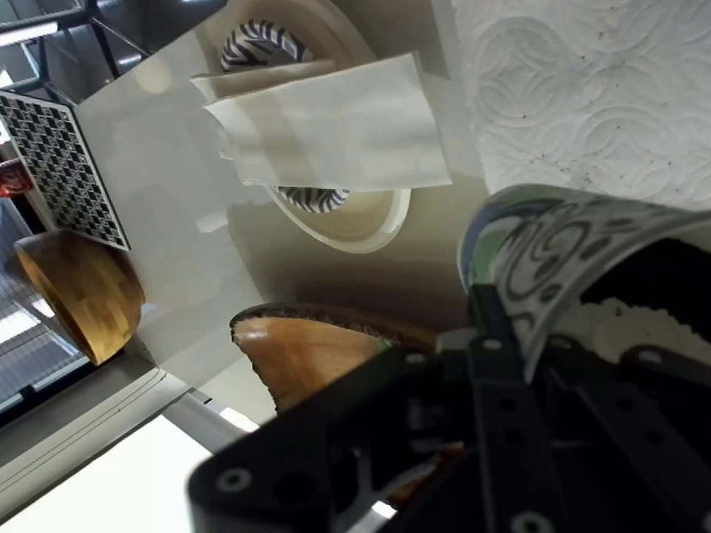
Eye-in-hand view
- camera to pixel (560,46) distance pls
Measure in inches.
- 10.4 in
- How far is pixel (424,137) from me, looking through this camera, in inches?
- 12.9 in
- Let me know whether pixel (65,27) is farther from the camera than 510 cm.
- no
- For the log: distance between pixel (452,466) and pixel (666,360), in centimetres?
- 5.7 cm
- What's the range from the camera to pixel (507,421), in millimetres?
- 91 mm
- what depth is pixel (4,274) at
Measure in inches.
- 110.8 in
